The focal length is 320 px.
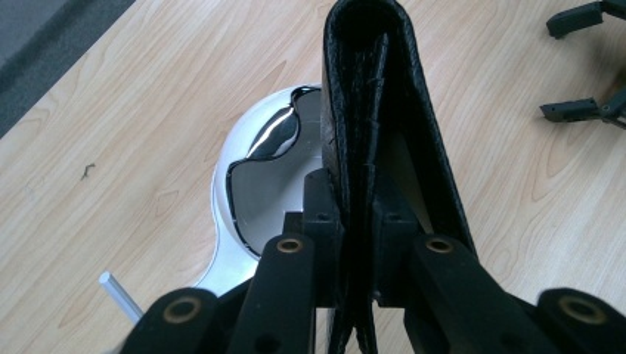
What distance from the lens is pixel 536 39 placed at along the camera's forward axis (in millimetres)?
328

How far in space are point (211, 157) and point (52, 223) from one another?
0.16m

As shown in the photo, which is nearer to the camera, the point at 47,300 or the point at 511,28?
the point at 47,300

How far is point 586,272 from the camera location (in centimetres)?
27.5

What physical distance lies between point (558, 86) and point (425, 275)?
352mm

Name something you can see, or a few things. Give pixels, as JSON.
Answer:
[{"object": "wallet", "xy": [369, 111]}]

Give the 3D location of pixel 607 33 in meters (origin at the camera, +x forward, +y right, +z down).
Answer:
(0.325, 0.300, -0.147)

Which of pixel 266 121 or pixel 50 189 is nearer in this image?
pixel 266 121

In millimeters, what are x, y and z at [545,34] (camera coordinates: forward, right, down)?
(328, 240, -147)

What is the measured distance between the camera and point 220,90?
32.8 cm

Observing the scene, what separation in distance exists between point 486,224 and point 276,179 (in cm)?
19.3

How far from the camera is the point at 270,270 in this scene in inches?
2.55

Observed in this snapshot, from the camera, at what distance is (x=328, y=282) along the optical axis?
0.262 ft

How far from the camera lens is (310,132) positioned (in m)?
0.28

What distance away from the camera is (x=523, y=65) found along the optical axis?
0.32m

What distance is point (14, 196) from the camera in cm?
31.1

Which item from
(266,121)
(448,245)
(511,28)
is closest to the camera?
(448,245)

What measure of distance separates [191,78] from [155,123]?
0.06m
